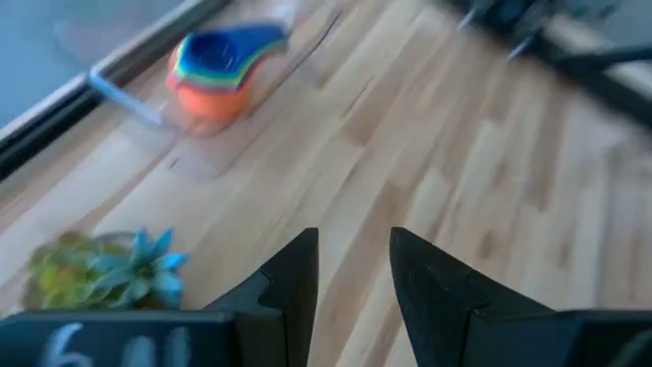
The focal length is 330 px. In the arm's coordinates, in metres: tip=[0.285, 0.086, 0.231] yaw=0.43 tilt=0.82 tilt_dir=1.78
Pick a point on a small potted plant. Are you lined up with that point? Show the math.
Small potted plant: at (112, 270)
Going straight down, the gripper lands at: (284, 311)
Offset right in the image ≈ -0.127 m
Offset up in the image ≈ 0.014 m
Image right, in the arm's axes = (cos(yaw), sin(yaw)) = (cos(0.43), sin(0.43)) = (0.909, 0.417)
Image up, in the arm's axes = (-sin(yaw), cos(yaw)) = (-0.417, 0.909)
Move = offset right · image right + offset up · image up = -0.127 · (0.909, 0.417) + 0.014 · (-0.417, 0.909) = (-0.121, -0.040) m
Target = tip + move = (0.285, 0.086) + (-0.121, -0.040) = (0.164, 0.046) m
Distance to move = √((-0.121)² + (-0.040)²) = 0.127 m
Lined up (within 0.02 m)? 0.127 ≥ 0.02, so no
